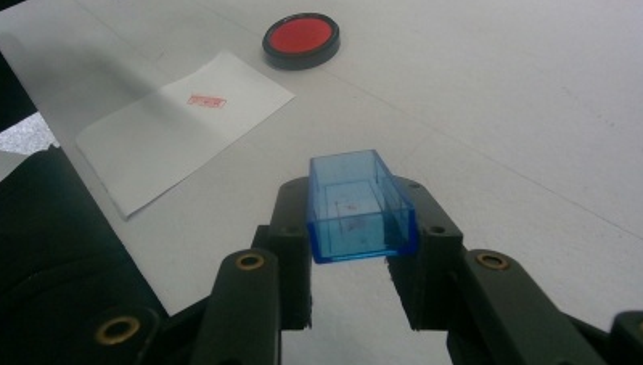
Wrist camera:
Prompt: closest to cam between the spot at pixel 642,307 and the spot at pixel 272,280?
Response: the spot at pixel 272,280

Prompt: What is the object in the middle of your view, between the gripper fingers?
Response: A clear blue plastic box-shaped piece.

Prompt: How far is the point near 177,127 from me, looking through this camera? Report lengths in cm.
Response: 27.7 centimeters

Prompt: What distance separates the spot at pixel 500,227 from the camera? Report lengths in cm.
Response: 19.3 centimeters

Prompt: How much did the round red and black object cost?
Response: I can't tell from the photo.

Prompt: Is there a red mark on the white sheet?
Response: Yes, there is.

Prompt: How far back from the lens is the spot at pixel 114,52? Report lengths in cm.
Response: 35.9 centimeters

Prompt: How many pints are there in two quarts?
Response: Four pints.

